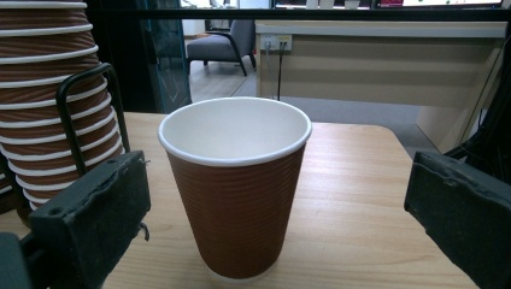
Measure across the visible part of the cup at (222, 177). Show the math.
Physical span ≈ 11.8 cm
Opposite edges: (202, 258), (243, 96)
Apparent span = √((243 − 202)² + (258 − 96)²) = 167 px
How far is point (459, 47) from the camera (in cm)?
129.7
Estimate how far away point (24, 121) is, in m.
0.183
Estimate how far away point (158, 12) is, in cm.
105.2
